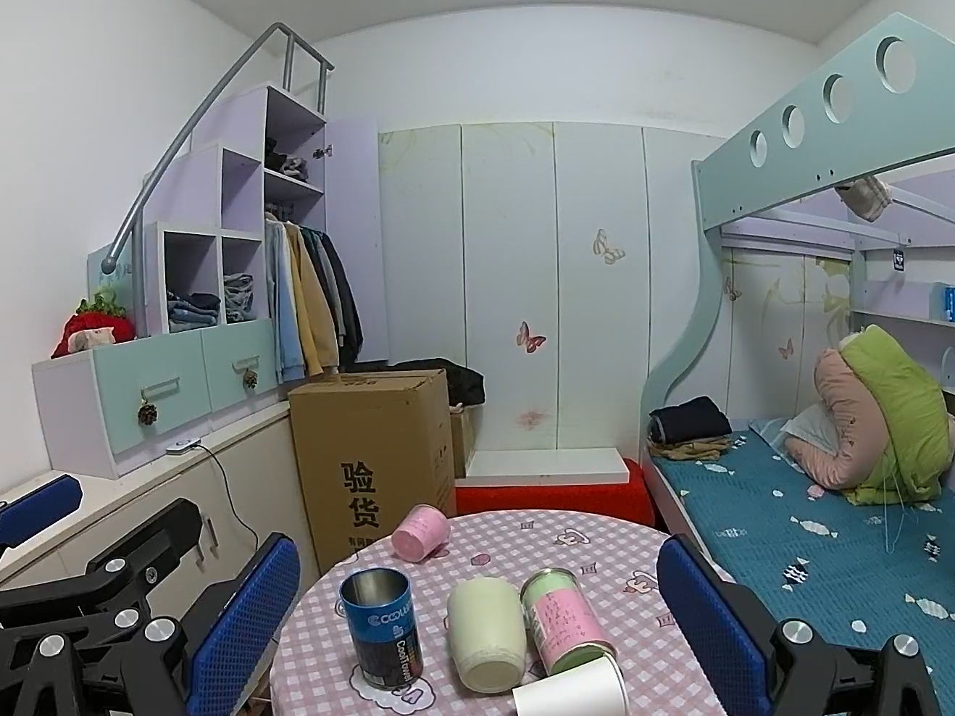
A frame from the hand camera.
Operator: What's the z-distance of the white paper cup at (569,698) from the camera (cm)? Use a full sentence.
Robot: The camera sees the white paper cup at (569,698) at a depth of 29.6 cm.
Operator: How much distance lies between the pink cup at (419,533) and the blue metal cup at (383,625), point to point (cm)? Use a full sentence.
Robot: distance from the pink cup at (419,533) to the blue metal cup at (383,625) is roughly 25.1 cm
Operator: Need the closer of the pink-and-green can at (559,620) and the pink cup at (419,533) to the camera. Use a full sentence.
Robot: From the camera's viewpoint, the closer of the pink-and-green can at (559,620) and the pink cup at (419,533) is the pink-and-green can.
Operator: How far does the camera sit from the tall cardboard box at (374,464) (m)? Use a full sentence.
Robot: Along the camera's viewing axis, the tall cardboard box at (374,464) is 1.307 m out.
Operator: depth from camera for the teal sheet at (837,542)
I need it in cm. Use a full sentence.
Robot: The z-distance from the camera to the teal sheet at (837,542) is 90.5 cm.
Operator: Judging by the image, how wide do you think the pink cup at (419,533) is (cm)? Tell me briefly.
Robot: The pink cup at (419,533) is roughly 6.5 cm across.
